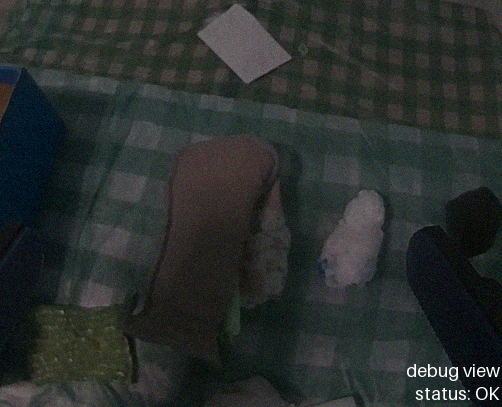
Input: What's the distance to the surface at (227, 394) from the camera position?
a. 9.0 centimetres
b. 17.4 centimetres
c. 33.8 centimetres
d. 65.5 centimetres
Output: c. 33.8 centimetres
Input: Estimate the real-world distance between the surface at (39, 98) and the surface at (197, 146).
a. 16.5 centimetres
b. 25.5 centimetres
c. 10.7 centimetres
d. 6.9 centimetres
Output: a. 16.5 centimetres
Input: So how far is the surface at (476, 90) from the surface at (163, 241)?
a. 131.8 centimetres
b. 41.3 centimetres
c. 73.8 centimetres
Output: c. 73.8 centimetres
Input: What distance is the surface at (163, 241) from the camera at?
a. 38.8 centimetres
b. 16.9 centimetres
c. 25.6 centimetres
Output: a. 38.8 centimetres
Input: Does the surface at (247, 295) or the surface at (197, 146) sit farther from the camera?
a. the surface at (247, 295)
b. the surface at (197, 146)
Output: b. the surface at (197, 146)
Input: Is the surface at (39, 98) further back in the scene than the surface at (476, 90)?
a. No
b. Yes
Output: a. No
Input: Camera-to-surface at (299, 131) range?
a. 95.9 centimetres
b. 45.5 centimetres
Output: b. 45.5 centimetres
